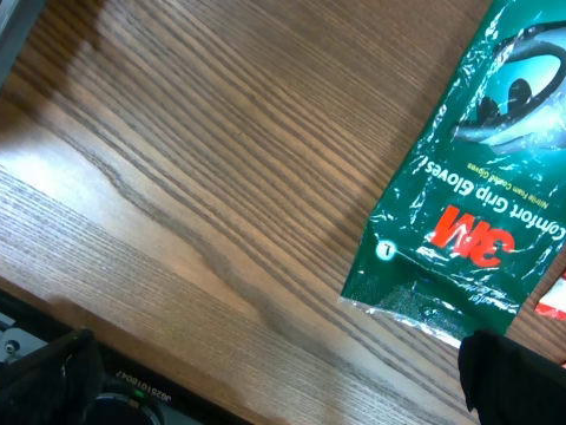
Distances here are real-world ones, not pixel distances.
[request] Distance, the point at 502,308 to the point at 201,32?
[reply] about 28.5 centimetres
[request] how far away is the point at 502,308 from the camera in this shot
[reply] about 28.1 centimetres
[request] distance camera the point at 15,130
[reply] about 25.1 centimetres
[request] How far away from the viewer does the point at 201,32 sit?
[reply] about 23.6 centimetres
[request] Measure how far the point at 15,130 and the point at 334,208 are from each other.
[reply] about 21.8 centimetres
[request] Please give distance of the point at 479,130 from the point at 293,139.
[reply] about 12.0 centimetres
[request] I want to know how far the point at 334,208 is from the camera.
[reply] about 27.0 centimetres
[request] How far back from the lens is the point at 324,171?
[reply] about 26.3 centimetres
